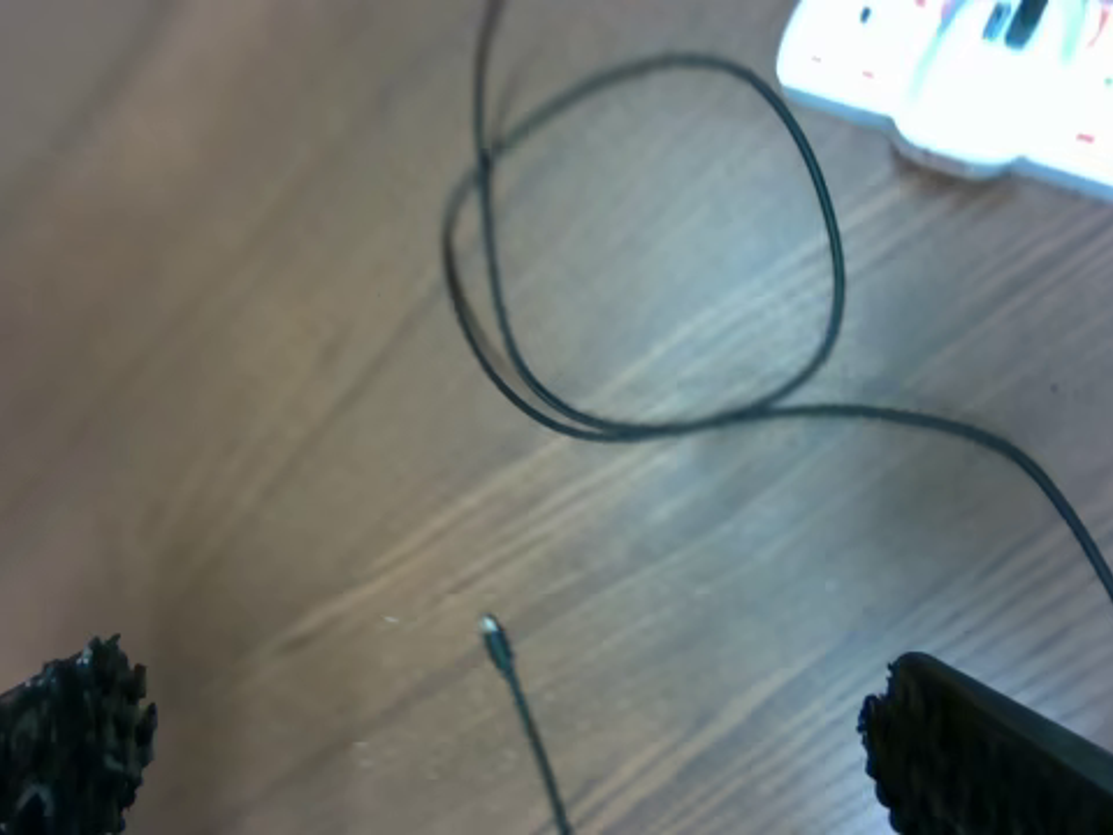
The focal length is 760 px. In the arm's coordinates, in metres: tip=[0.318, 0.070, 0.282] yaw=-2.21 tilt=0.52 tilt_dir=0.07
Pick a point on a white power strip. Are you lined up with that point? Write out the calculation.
White power strip: pixel (1102, 96)
Spot straight below the gripper: (730, 465)
Offset right in the image ≈ 0.138 m
Offset up in the image ≈ 0.151 m
Image right, in the arm's axes = (cos(yaw), sin(yaw)) = (cos(-2.21), sin(-2.21)) = (-0.597, -0.803)
Image up, in the arm's axes = (-sin(yaw), cos(yaw)) = (0.803, -0.597)
Move = offset right · image right + offset up · image up = 0.138 · (-0.597, -0.803) + 0.151 · (0.803, -0.597) = (0.039, -0.201) m
New position = tip + move = (0.318, 0.070) + (0.039, -0.201) = (0.357, -0.131) m
Length of the move = √(0.039² + (-0.201)²) = 0.205 m
Lined up (within 0.02 m)? 0.205 ≥ 0.02, so no
